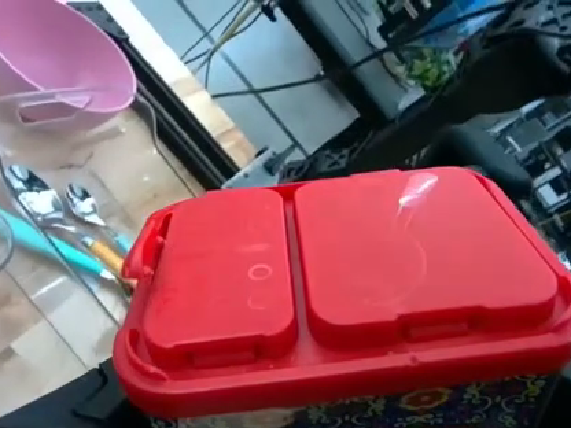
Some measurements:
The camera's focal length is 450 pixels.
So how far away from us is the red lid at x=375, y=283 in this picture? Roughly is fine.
about 6 cm
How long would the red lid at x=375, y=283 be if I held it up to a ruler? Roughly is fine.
about 6 cm
